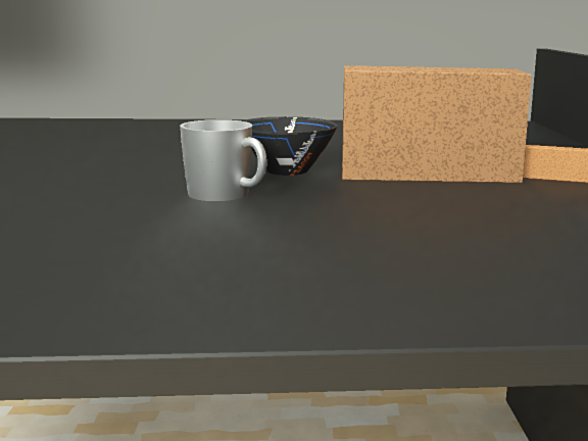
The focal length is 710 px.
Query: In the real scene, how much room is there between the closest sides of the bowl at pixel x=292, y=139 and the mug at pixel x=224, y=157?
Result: 3.8 centimetres
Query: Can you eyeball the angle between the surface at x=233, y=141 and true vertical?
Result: 2°
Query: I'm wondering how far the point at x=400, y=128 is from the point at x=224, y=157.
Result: 23.9 centimetres
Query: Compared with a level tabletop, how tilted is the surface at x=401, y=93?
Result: 90°
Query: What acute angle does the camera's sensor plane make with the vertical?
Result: 17°
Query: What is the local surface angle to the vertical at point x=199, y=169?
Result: 5°
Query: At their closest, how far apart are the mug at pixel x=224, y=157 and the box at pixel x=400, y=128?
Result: 12.7 centimetres
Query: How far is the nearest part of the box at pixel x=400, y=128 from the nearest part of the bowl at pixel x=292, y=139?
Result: 0.7 centimetres
